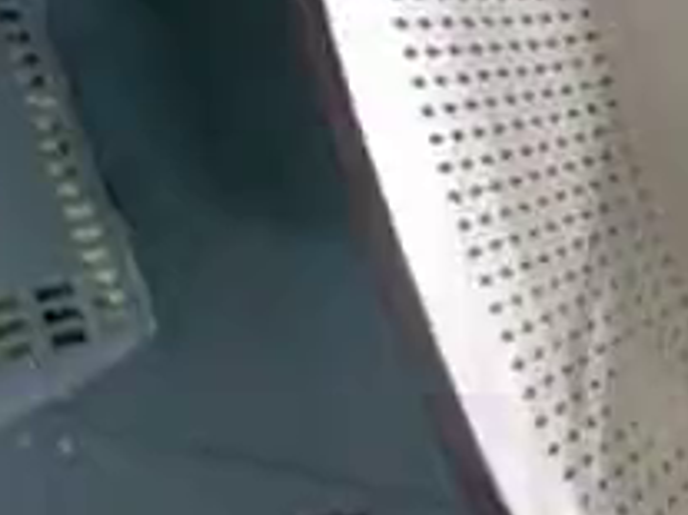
Q1. The surface at (38, 433) from the surface at (370, 327), distance, in inches?
A1. My estimate is 10.8 inches.

Q2. Are the camera and the surface at (437, 480) separated by more than 10 inches?
A2. yes

Q3. Estimate the real-world distance between the surface at (360, 304) and the surface at (437, 480). In inches, please.
A3. About 3.7 inches, straight-line.

Q4. What's the difference between how far the surface at (38, 433) is and how far the surface at (370, 327) is from the camera, in inches?
A4. The surface at (38, 433) is farther by 7.0 inches.

Q5. So is the surface at (330, 181) further from the camera than 50 inches, would you say?
A5. no

Q6. Give me the range from the camera to the surface at (360, 304). In inches, please.
A6. Roughly 21.3 inches.

